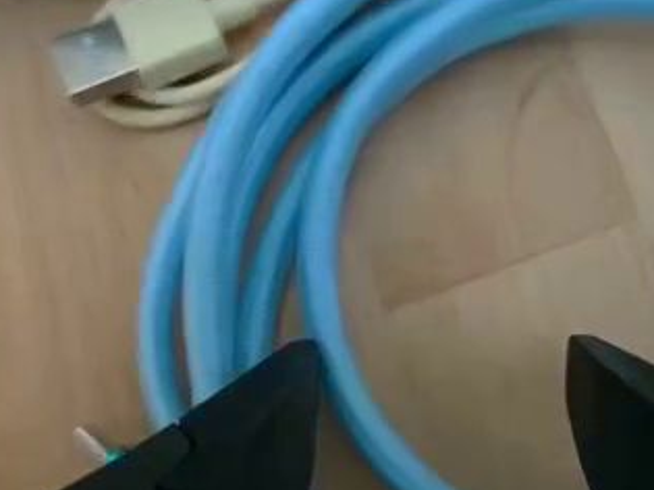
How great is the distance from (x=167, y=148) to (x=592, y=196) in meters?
0.079

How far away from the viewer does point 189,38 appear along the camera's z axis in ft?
0.402

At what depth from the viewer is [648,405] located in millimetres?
76

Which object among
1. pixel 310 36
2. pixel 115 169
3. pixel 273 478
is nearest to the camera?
pixel 273 478

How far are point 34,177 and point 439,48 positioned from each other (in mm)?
79

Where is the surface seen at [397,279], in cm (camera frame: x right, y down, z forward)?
(1.3, 0.6, 12.1)

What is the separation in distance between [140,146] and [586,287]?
86 mm

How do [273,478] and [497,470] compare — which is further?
[497,470]

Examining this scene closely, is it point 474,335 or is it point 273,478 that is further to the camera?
point 474,335

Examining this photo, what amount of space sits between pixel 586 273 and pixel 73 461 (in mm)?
98

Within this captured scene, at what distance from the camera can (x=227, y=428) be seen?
72mm

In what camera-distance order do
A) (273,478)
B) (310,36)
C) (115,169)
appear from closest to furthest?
1. (273,478)
2. (310,36)
3. (115,169)

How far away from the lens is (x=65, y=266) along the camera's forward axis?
5.01 inches

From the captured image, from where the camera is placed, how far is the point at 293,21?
0.350 ft

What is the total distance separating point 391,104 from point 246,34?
3.4 cm

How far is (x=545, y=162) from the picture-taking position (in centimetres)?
12.0

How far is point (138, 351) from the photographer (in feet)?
0.367

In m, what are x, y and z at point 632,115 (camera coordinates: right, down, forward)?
(0.056, -0.024, 0.118)

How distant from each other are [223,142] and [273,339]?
0.112ft

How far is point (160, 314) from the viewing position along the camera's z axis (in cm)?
11.1

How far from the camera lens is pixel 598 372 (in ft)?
0.292

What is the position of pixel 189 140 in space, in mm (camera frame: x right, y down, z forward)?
(-25, -20, 127)

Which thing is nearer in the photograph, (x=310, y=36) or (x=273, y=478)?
(x=273, y=478)
